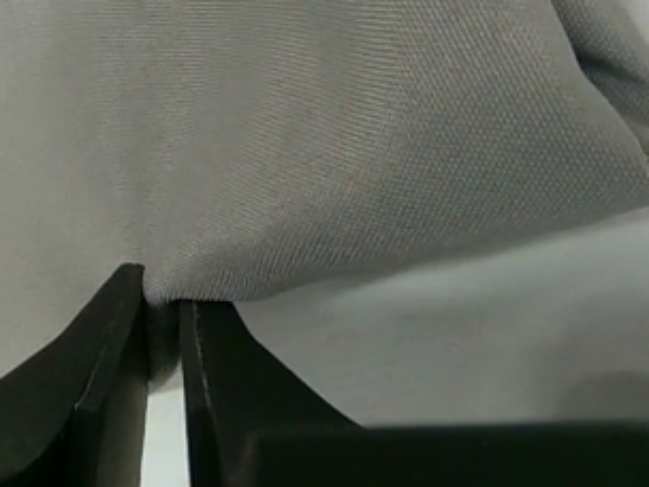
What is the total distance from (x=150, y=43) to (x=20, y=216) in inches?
2.54

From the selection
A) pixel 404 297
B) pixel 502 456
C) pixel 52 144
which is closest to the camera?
pixel 502 456

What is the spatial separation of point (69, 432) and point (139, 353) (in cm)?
2.4

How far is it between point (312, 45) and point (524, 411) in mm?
66

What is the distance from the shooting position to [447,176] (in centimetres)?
11.9

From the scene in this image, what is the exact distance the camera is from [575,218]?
4.76 inches

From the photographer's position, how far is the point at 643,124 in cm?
11.8

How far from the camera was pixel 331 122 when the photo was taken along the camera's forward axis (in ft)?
0.411

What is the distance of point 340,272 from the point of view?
0.133 meters

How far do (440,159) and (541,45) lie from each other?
0.065 ft

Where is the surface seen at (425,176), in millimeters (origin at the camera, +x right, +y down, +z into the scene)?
(14, -9, 120)

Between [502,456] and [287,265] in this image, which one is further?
[287,265]

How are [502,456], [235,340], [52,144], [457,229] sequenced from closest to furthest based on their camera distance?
1. [502,456]
2. [235,340]
3. [457,229]
4. [52,144]

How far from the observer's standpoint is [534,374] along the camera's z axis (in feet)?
0.449

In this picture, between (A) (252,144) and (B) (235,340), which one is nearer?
(B) (235,340)

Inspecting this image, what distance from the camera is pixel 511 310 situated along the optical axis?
5.35 inches

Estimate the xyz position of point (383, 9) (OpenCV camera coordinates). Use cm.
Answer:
(0.8, -3.2, 11.7)

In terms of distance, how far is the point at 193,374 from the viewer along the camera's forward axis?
92 mm

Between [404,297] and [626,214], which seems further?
[404,297]

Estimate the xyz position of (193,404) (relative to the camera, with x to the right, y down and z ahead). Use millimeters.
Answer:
(-13, 16, 85)

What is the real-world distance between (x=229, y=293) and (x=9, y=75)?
3.51 inches

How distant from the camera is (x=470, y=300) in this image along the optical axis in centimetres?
13.9
